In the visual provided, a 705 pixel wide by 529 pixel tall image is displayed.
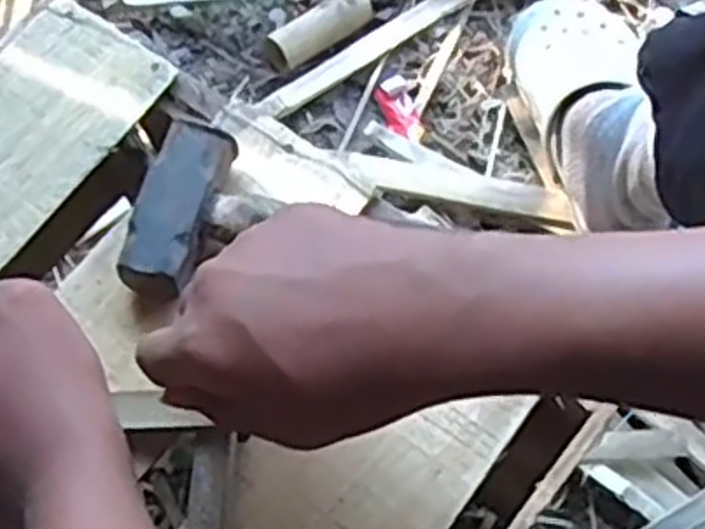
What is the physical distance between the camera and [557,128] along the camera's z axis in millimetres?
811

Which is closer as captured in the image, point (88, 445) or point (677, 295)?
point (677, 295)

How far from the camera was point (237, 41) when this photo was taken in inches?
36.71

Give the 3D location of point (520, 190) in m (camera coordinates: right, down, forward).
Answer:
(0.143, -0.064, 0.869)

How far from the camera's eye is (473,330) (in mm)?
331

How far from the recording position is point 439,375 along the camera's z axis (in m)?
0.34

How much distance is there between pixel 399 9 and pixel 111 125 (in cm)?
49.2

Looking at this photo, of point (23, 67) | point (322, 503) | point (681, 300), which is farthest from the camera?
point (23, 67)

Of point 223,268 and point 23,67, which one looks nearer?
point 223,268

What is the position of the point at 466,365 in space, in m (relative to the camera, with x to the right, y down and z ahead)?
(0.037, 0.033, 0.334)

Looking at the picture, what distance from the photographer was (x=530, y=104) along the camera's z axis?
872 mm

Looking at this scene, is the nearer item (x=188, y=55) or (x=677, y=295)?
(x=677, y=295)

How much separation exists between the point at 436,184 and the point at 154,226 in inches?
17.33

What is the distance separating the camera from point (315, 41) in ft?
2.96

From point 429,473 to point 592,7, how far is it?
1.890 ft

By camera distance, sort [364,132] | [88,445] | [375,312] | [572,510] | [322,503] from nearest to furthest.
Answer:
[375,312] < [88,445] < [322,503] < [572,510] < [364,132]

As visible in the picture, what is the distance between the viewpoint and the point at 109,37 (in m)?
0.53

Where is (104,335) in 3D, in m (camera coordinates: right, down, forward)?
(-0.116, 0.033, 0.471)

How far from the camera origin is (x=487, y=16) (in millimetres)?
946

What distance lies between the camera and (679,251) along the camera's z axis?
31.8cm

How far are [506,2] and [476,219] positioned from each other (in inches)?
8.64

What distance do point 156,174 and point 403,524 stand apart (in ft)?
0.63

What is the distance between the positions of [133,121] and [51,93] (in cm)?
4.8
